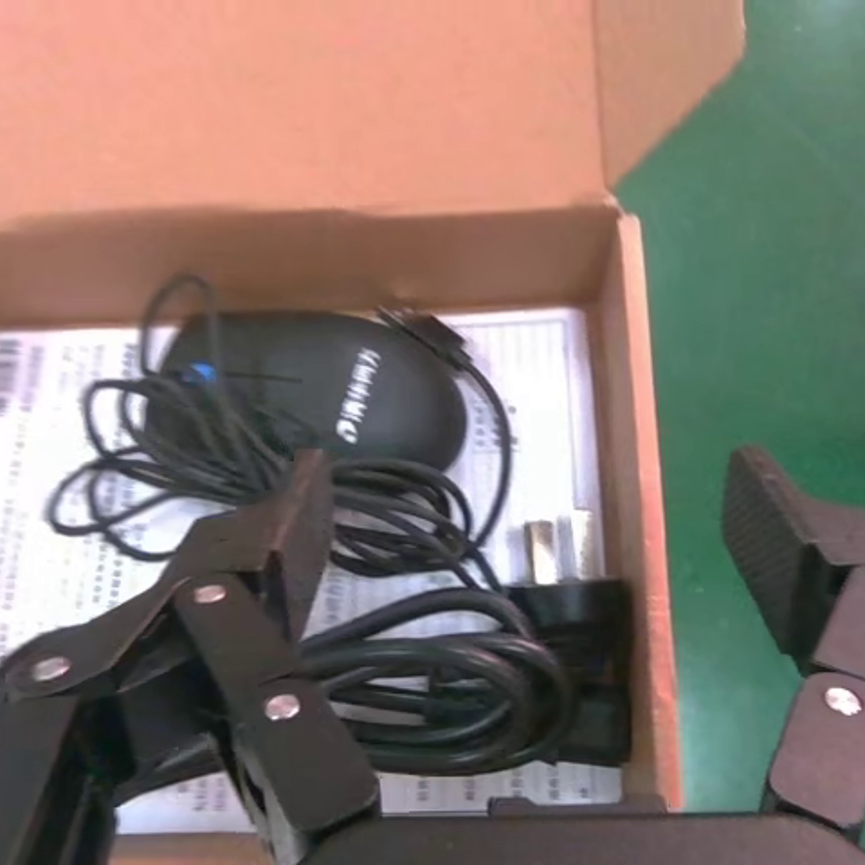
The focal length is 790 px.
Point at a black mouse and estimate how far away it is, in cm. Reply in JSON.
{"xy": [350, 386], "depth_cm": 22.4}
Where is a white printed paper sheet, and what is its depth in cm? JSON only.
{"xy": [33, 581], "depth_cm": 24.5}
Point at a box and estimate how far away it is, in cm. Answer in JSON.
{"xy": [345, 154], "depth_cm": 22.2}
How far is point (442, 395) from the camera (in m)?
0.231
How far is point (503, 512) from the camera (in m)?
0.238
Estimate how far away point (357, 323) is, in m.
0.234
